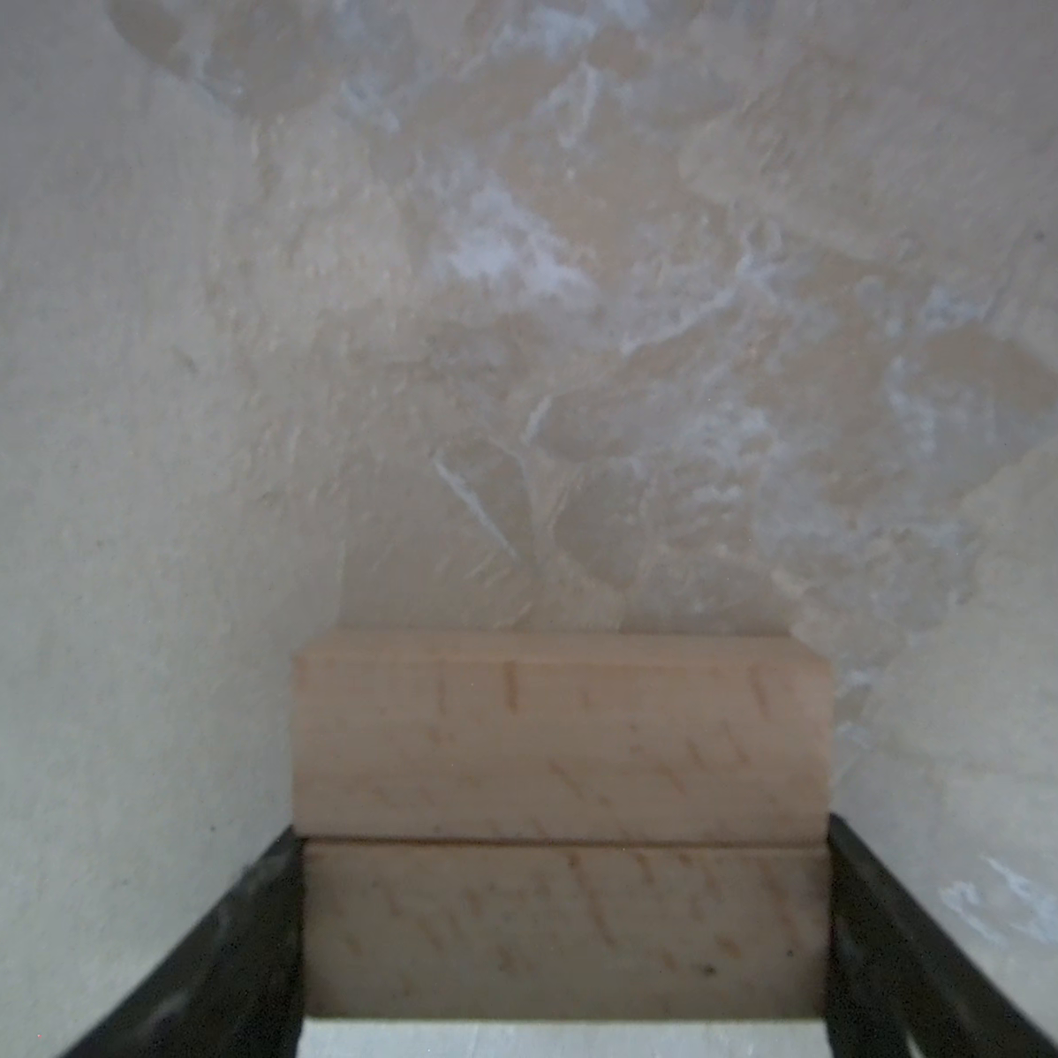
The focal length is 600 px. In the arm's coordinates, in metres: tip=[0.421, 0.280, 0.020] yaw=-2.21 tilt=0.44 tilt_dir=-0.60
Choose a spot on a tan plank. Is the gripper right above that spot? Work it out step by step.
Tan plank: at (605, 739)
Going straight down, the gripper lands at: (556, 862)
Offset right in the image ≈ 0.007 m
Offset up in the image ≈ 0.023 m
Image right, in the arm's axes = (cos(yaw), sin(yaw)) = (cos(-2.21), sin(-2.21)) = (-0.597, -0.803)
Image up, in the arm's axes = (-sin(yaw), cos(yaw)) = (0.803, -0.597)
Move = offset right × image right + offset up × image up = 0.007 × (-0.597, -0.803) + 0.023 × (0.803, -0.597) = (0.014, -0.019) m
Target = tip + move = (0.421, 0.280) + (0.014, -0.019) = (0.435, 0.261) m
Length of the move = √(0.014² + (-0.019)²) = 0.024 m
Lined up (within 0.02 m)? 0.024 ≥ 0.02, so no
